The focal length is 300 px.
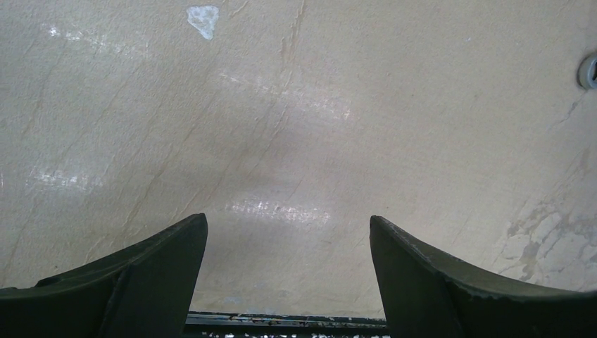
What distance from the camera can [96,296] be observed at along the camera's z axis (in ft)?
0.218

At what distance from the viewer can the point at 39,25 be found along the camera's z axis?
0.142 m

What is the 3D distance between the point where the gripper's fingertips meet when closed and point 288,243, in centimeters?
7.4

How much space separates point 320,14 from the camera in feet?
0.608

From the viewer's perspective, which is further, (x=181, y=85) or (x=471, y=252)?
(x=471, y=252)

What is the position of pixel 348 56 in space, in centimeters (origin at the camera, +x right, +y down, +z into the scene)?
(3.0, -7.4, 19.8)

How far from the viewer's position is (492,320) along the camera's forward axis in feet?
0.181

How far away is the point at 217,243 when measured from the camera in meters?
0.199

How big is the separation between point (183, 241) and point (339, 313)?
178 mm

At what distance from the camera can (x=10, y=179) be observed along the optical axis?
0.153m

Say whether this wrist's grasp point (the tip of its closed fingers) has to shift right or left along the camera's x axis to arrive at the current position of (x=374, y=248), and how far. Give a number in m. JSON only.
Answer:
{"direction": "right", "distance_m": 0.040}

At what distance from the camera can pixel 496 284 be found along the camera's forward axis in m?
0.068

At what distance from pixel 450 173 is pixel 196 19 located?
0.720 feet

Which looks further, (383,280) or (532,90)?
(532,90)

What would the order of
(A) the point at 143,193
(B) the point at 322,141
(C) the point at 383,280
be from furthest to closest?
(B) the point at 322,141, (A) the point at 143,193, (C) the point at 383,280

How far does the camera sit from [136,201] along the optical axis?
17.6 centimetres

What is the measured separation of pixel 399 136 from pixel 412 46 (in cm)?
6.4

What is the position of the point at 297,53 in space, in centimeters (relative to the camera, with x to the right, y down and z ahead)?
(-0.3, -7.2, 18.6)

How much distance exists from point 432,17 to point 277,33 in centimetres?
11.5

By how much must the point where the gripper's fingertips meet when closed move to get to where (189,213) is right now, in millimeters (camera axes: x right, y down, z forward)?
(-63, 2, 40)

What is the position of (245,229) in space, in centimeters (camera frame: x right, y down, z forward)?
(-3.8, 4.0, 20.3)

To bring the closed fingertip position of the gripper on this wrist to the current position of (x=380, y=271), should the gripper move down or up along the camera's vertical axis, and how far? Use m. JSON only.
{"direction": "down", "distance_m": 0.018}

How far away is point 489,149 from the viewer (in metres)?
0.262

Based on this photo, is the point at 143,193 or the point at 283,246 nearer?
the point at 143,193

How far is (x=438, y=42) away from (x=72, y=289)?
244 mm

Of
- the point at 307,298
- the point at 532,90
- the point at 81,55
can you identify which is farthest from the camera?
the point at 532,90
